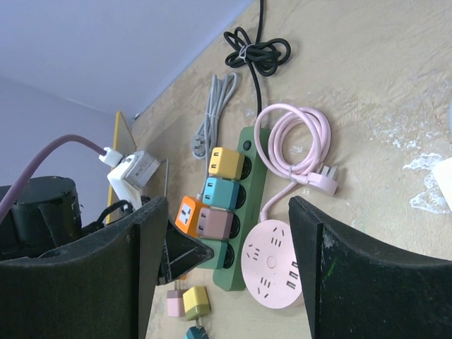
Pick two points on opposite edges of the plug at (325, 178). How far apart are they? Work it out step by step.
True size ≈ 3.2 cm
Opposite edges: (308, 174), (336, 181)
Size in the image = sqrt((336 - 308)^2 + (181 - 174)^2) = 29 px
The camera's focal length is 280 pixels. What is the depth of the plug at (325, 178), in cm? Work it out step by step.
Distance from the camera = focal length * true size / size in the image = 280 * 3.2 / 29 = 30.9 cm
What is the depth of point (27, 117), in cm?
77.1
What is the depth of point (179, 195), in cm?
61.0
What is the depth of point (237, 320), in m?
0.411
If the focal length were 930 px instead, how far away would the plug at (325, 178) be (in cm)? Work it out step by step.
Distance from the camera = focal length * true size / size in the image = 930 * 3.2 / 29 = 102.6 cm
